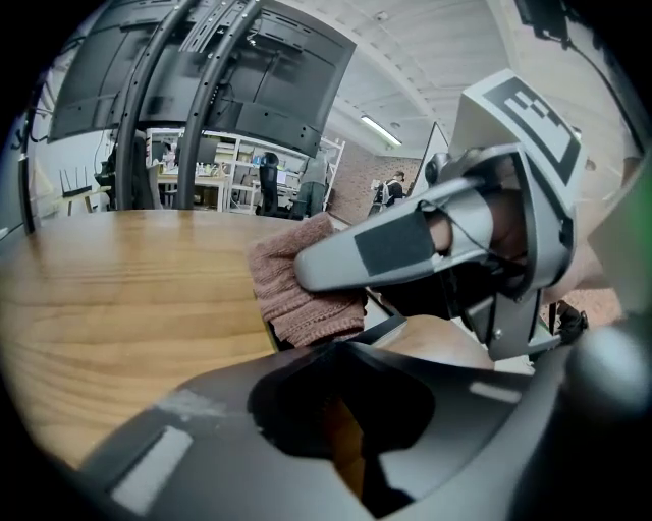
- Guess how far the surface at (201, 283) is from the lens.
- 0.140 m.
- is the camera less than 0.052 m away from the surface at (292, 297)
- No.
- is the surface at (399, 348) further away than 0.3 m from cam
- No.
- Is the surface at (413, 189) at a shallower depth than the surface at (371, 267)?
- No.
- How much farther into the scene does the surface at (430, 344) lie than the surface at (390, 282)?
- 0.083 m.
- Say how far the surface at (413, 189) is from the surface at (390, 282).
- 1.348 m.
